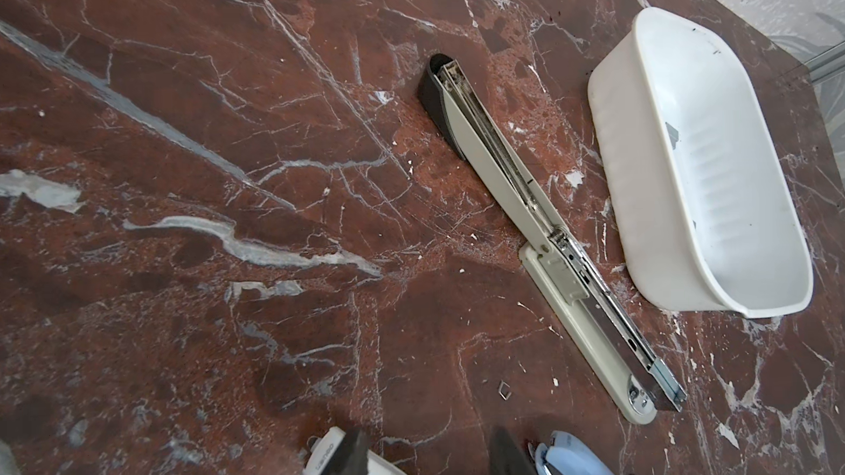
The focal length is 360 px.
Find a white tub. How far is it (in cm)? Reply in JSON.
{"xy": [711, 233], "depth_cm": 36.5}
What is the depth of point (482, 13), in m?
0.315
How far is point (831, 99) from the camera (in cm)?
65.1
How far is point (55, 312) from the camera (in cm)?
15.5
